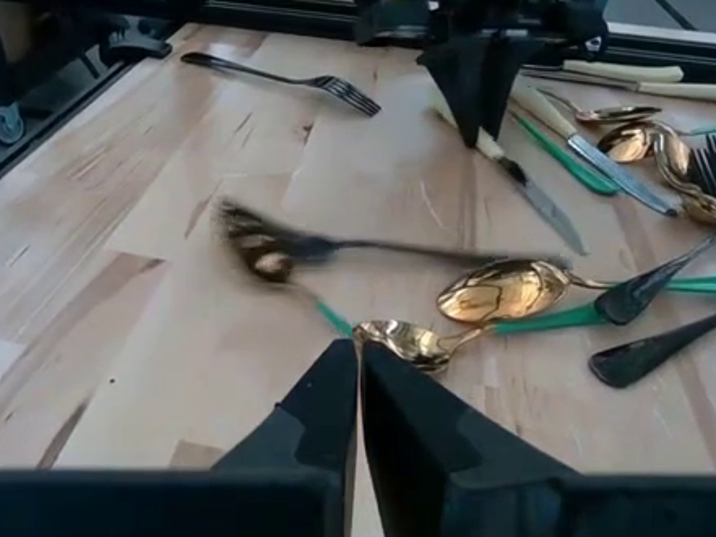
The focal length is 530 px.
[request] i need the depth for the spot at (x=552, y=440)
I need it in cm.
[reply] 23.2 cm or so.
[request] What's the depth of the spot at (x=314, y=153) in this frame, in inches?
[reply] 15.5 in from the camera.
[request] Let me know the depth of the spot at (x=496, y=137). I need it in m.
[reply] Roughly 0.422 m from the viewpoint.
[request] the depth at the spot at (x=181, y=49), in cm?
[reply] Around 51.9 cm.
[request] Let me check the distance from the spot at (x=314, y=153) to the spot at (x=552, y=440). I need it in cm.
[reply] It's about 25.4 cm.
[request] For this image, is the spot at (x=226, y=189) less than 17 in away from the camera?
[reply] yes
